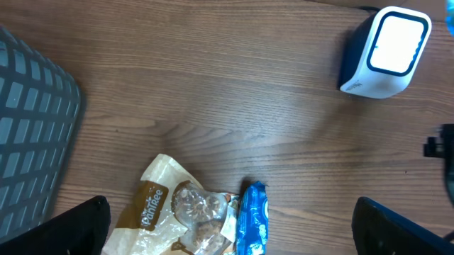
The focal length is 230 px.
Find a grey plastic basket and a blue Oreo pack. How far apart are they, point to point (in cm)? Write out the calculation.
Grey plastic basket: at (41, 96), depth ≈ 26.8 cm
Blue Oreo pack: at (252, 218), depth ≈ 35.0 cm
Offset in the image plane ≈ 31.1 cm
Depth offset = 35.0 - 26.8 = 8.2 cm
Straight-line distance = sqrt(offset in the image plane^2 + depth offset^2) = sqrt(31.1^2 + 8.2^2) = 32.2 cm
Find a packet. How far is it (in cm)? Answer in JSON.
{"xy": [177, 222], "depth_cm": 34.8}
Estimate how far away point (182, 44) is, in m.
0.403
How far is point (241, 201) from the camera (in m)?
0.370
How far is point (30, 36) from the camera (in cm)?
39.1
